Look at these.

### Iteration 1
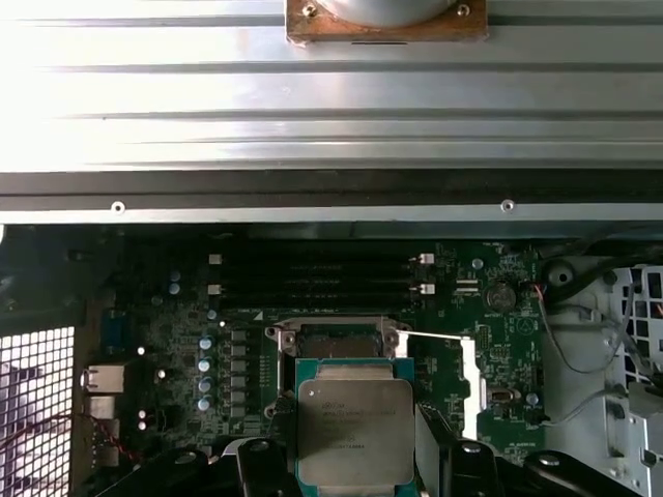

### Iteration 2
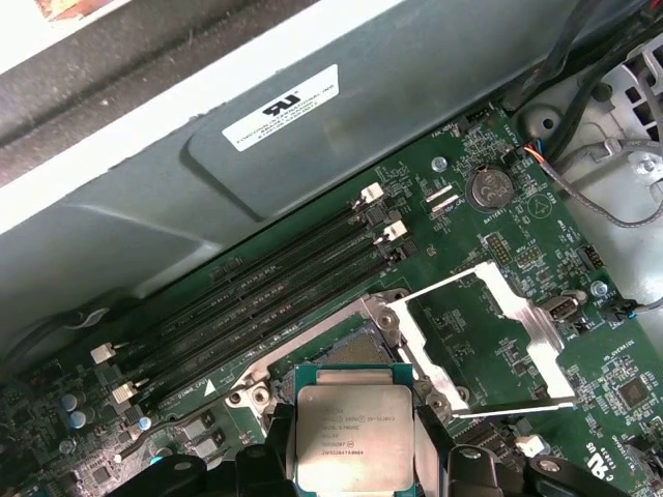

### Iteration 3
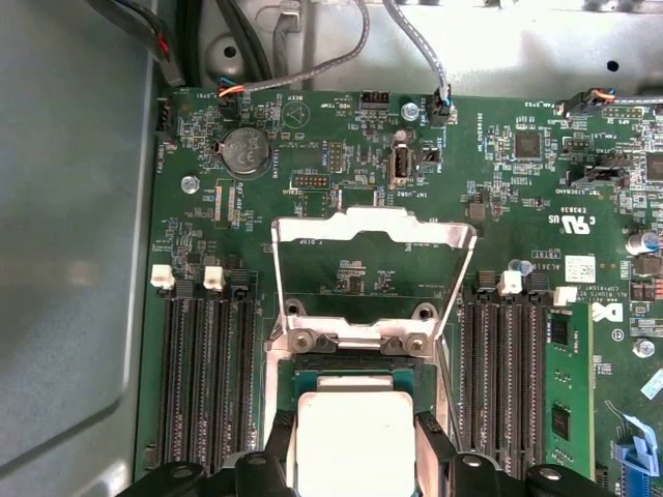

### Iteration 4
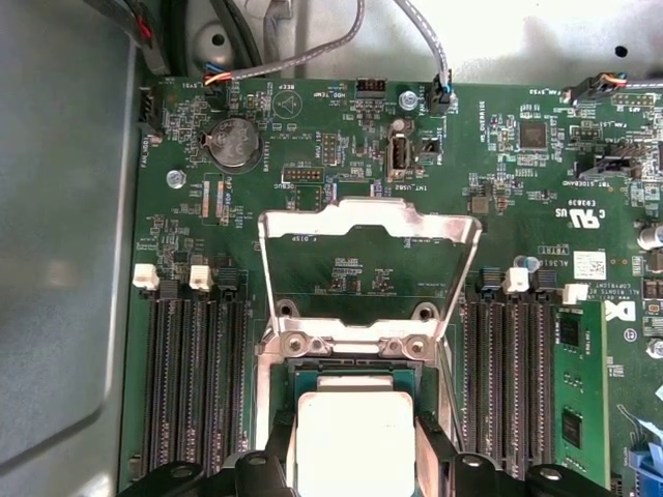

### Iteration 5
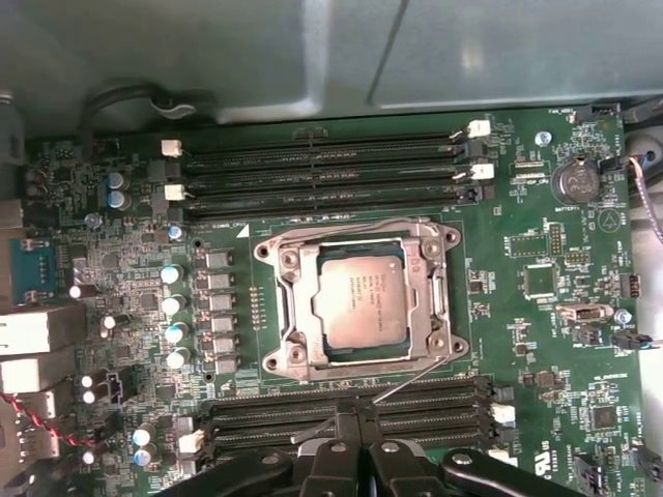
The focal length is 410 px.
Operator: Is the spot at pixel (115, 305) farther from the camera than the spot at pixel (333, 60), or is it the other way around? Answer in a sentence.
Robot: My answer is the spot at pixel (115, 305).
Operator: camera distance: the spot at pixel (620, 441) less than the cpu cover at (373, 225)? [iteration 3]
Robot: nope
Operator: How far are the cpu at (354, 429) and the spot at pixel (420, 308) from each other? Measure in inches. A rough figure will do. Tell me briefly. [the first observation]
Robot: Looks like 6 inches.
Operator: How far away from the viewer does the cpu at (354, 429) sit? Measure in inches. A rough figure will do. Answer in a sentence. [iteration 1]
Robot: The camera is 6 inches from the cpu at (354, 429).
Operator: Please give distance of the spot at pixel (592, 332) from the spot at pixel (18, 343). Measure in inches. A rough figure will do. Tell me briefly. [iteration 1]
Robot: 14 inches
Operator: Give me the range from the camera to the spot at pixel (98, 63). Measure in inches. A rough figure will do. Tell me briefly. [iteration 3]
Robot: Maybe 5 inches.
